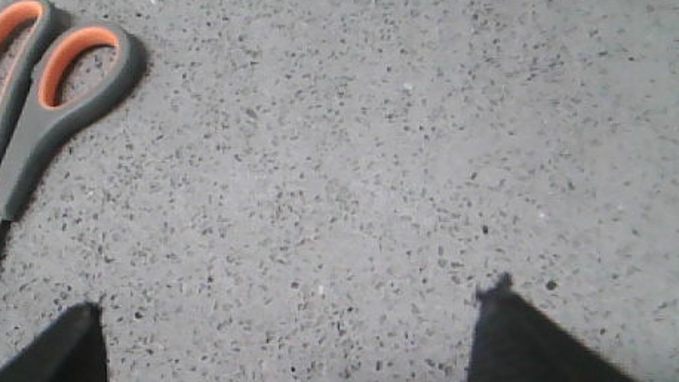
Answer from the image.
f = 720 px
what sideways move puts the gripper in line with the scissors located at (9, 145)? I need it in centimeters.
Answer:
Seen from the wrist camera, the scissors located at (9, 145) is offset from the fingertips by 11.1 centimeters left.
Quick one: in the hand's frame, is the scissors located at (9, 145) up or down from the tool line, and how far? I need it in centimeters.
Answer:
The up/down offset of the scissors located at (9, 145) from the tool axis, in the gripper's frame, is 2.8 centimeters down.
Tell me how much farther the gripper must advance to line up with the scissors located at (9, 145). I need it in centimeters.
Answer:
For the fingertips to be even with the scissors located at (9, 145), the arm must advance 17.5 centimeters.
